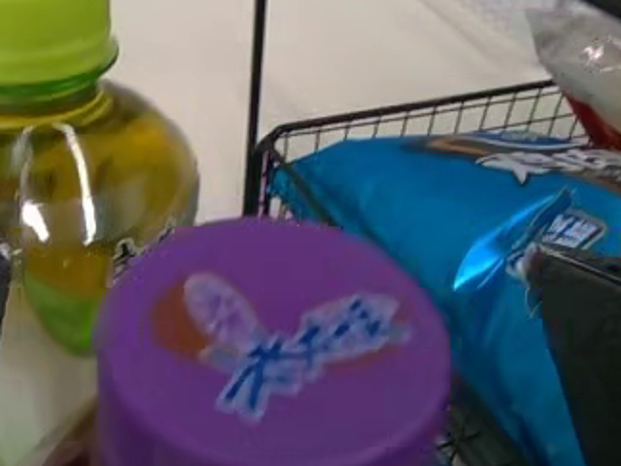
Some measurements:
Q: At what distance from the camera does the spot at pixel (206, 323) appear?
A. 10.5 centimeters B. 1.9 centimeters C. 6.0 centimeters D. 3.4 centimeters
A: C
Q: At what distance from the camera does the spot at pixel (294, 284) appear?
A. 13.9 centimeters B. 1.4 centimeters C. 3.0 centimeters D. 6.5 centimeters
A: D
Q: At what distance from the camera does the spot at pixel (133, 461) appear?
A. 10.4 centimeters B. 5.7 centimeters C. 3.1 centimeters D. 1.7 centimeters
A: B
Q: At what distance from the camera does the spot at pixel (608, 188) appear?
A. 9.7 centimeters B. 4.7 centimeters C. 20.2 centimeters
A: C
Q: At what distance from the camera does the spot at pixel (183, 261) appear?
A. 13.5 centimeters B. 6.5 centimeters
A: B
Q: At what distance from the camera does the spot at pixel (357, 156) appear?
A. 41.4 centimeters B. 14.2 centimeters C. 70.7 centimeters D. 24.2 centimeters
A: D
